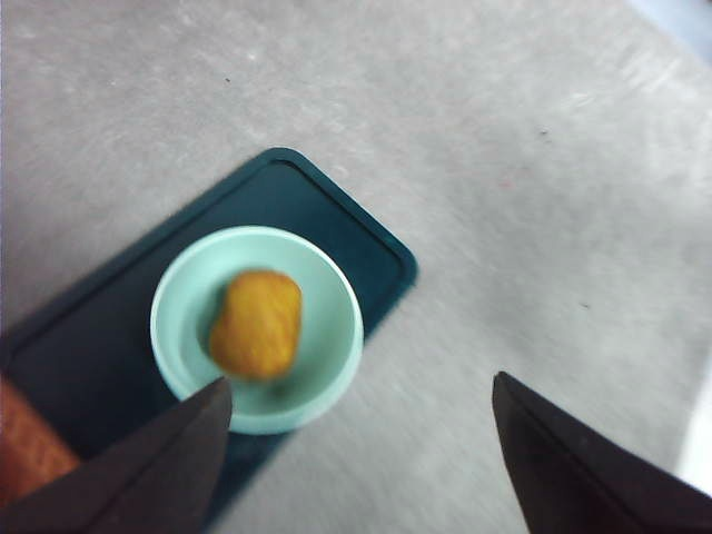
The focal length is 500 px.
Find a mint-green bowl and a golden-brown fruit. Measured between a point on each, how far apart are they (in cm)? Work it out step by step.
Mint-green bowl: at (317, 377), depth ≈ 31.6 cm
Golden-brown fruit: at (256, 328), depth ≈ 30.3 cm
Gap across the image ≈ 4.8 cm
Depth gap = 31.6 − 30.3 = 1.3 cm
Straight-line distance = √(gap across the image² + depth gap²) = √(4.8² + 1.3²) = 5.0 cm
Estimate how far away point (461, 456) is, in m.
0.358
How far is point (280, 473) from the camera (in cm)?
31.8
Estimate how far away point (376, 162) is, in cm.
45.4
